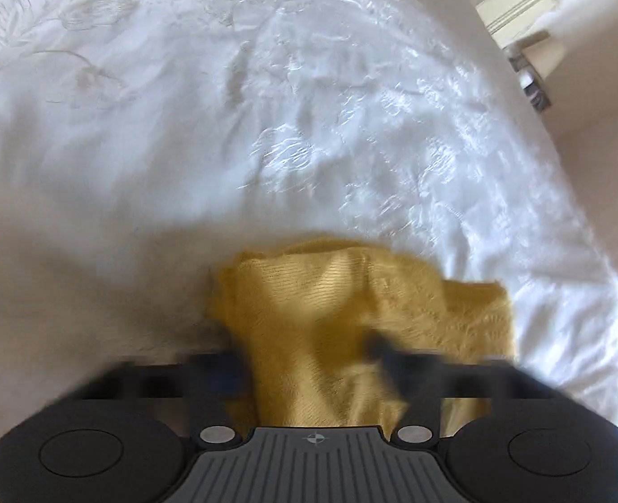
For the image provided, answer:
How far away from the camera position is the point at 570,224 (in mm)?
483

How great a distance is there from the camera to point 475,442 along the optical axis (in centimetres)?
5.1

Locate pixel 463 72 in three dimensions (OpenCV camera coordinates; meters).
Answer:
(0.270, -0.317, 0.485)

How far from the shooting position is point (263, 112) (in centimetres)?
18.5

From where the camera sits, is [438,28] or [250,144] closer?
[250,144]

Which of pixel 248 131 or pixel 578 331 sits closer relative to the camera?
pixel 248 131

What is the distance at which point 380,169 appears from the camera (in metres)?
0.220

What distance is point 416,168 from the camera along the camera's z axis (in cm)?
23.9

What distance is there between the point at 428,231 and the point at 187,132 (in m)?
0.169

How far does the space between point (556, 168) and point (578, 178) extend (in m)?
1.344

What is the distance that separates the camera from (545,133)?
83.1cm

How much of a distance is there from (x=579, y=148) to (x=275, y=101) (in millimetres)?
2301

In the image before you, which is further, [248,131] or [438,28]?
[438,28]

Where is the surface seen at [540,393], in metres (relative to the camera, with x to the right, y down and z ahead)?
(0.059, 0.036, 0.065)

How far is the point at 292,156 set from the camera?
188mm

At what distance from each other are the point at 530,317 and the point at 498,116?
16.06 inches

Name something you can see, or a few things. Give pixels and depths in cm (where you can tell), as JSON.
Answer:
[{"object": "garment", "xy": [319, 327]}, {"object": "bedspread", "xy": [273, 116], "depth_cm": 18.8}]

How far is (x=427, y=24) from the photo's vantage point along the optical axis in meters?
0.518
